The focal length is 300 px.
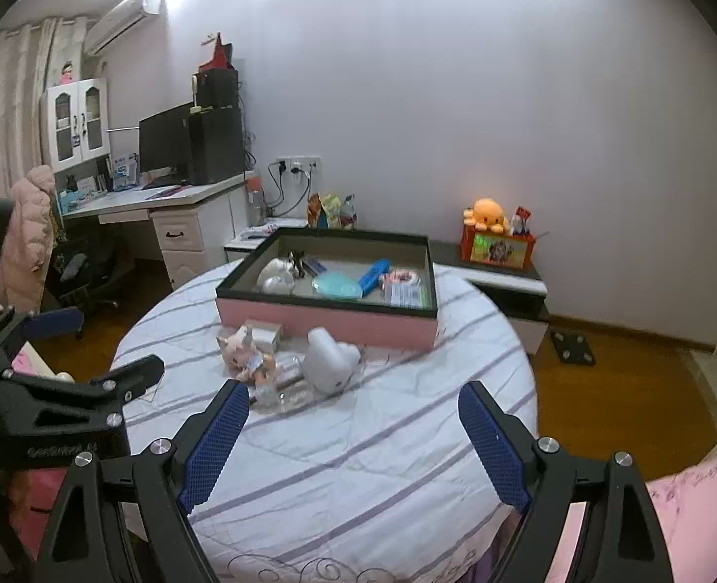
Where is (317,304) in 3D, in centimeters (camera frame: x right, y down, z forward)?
(-4.7, 1.4, 34.5)

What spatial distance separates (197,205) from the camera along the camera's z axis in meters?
1.118

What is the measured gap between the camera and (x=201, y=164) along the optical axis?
3.915 feet

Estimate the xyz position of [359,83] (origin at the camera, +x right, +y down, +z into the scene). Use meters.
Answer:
(0.011, -0.978, 1.176)

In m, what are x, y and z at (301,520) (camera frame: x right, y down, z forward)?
(-0.043, 0.173, 0.178)

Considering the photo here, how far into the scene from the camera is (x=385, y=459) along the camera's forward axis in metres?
0.229

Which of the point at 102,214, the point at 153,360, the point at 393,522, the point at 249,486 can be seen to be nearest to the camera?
the point at 153,360

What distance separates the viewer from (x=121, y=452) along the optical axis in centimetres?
7.8

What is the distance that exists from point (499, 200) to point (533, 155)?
0.972 feet

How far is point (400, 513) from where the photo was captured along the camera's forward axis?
0.184 meters

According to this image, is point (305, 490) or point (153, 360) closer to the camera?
point (153, 360)

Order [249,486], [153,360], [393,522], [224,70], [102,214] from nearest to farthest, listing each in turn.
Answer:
[153,360]
[393,522]
[249,486]
[224,70]
[102,214]

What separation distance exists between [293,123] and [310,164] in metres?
0.238

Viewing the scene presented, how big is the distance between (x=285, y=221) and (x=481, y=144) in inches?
42.02

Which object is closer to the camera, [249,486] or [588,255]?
[249,486]

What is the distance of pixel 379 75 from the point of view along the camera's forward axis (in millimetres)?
1139

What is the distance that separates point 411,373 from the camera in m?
0.318

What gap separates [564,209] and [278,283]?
1477 millimetres

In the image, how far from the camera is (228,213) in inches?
52.30

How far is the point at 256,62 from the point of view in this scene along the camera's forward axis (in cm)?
118.3

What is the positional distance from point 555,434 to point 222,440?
1290 mm

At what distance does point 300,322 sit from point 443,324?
0.614 ft
